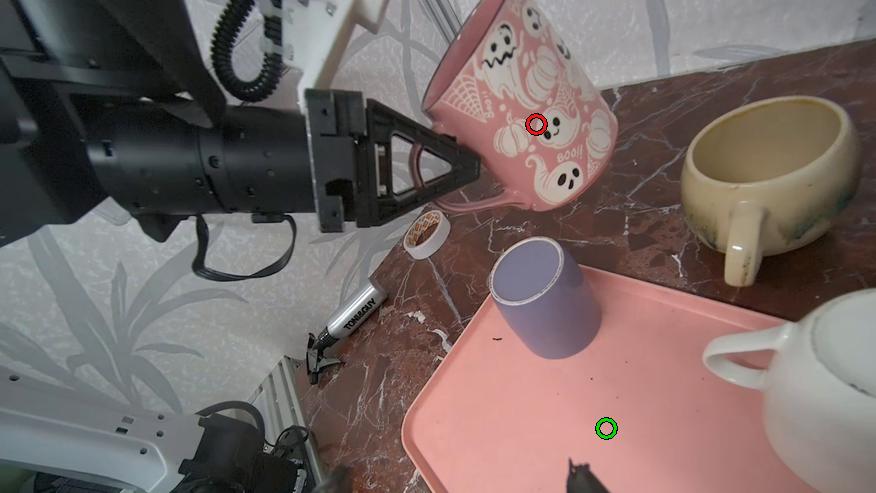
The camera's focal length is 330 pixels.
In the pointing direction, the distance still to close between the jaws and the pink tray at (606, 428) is 13 cm.
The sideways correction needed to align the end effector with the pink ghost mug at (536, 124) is 5 cm right.
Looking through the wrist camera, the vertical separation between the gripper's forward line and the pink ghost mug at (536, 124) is 8 cm up.
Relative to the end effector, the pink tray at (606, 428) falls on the right.
